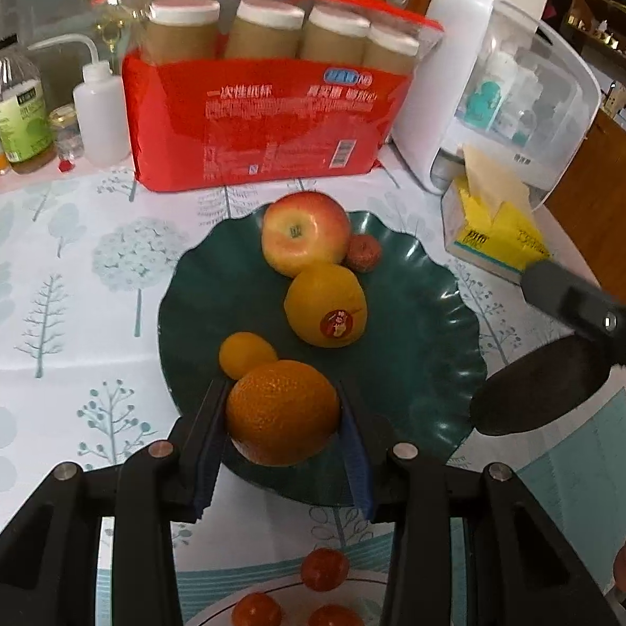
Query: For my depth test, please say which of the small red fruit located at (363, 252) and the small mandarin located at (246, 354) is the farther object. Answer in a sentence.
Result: It would be the small red fruit.
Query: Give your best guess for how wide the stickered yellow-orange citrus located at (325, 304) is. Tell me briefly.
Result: The stickered yellow-orange citrus located at (325, 304): about 5.3 centimetres.
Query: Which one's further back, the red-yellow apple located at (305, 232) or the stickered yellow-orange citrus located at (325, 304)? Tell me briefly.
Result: The red-yellow apple.
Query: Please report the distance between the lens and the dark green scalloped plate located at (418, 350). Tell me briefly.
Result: Roughly 23.8 centimetres from the viewpoint.
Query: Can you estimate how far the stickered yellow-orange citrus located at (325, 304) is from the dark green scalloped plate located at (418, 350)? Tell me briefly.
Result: Somewhere around 10.1 centimetres.
